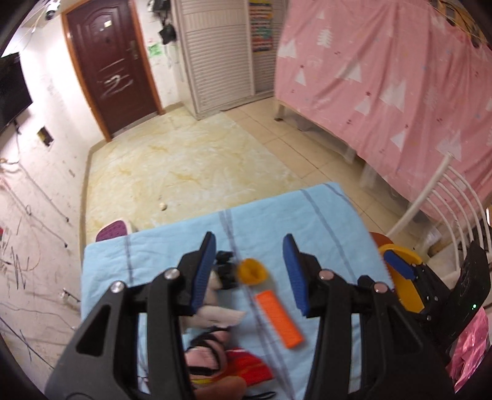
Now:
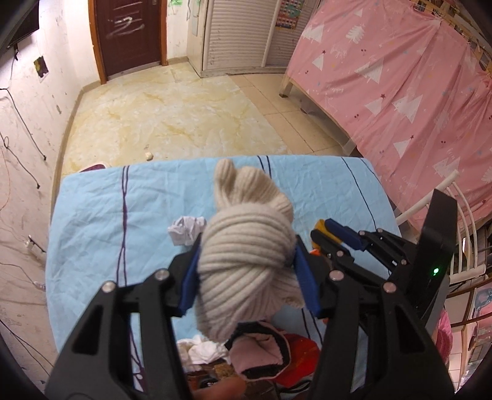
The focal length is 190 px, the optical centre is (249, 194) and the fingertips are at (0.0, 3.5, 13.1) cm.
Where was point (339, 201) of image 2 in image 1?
[297, 235]
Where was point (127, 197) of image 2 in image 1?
[131, 258]
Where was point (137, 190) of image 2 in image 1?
[136, 252]
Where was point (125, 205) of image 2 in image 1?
[130, 264]
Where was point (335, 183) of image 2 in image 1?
[294, 218]
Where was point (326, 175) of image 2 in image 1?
[284, 213]
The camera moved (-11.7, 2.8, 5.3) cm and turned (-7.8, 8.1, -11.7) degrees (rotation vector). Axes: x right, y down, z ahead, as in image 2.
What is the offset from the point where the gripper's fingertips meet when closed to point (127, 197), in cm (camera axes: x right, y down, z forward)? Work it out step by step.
Same point in image 1: (131, 258)
Lens distortion: too large to triangulate
Estimated depth ≈ 21.4 cm
Right of the camera ≈ -16.1 cm
Down from the camera ≈ 0.3 cm
From the fingertips = (right, down, depth) - fingertips = (-16.1, 0.3, 21.4) - (0.0, 3.5, 13.1) = (-16.1, -3.2, 8.3) cm
Would the fingertips close on that exact spot? no
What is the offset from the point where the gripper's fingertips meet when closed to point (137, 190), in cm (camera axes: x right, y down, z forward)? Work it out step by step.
Same point in image 1: (136, 252)
Lens distortion: too large to triangulate
Estimated depth ≈ 22.2 cm
Right of the camera ≈ -14.9 cm
Down from the camera ≈ -0.6 cm
From the fingertips = (right, down, depth) - fingertips = (-14.9, -0.6, 22.2) - (0.0, 3.5, 13.1) = (-14.9, -4.1, 9.1) cm
Would the fingertips close on that exact spot? no
